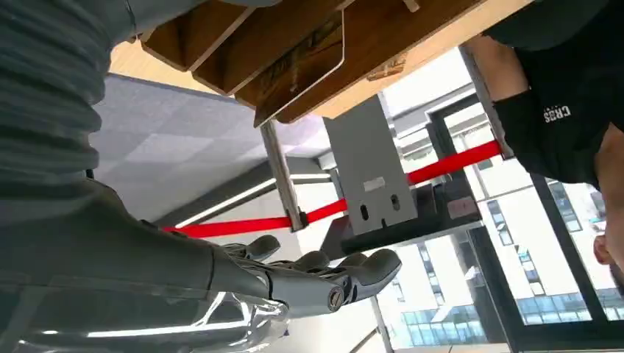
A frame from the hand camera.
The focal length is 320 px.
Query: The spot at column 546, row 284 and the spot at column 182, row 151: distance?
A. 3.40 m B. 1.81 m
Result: A.
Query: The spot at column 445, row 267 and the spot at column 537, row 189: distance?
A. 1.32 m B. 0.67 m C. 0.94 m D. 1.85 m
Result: A.
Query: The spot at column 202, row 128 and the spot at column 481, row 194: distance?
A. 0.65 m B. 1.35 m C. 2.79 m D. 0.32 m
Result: C.
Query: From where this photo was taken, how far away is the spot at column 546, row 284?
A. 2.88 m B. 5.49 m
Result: A.
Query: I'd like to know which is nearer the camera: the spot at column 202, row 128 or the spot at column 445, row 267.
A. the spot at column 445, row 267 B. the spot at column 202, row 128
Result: B.
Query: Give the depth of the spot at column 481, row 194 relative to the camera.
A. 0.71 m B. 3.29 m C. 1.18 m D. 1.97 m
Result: B.
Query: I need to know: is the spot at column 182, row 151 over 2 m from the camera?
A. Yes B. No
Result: A.
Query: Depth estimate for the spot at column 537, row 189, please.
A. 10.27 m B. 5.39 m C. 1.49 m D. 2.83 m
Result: D.
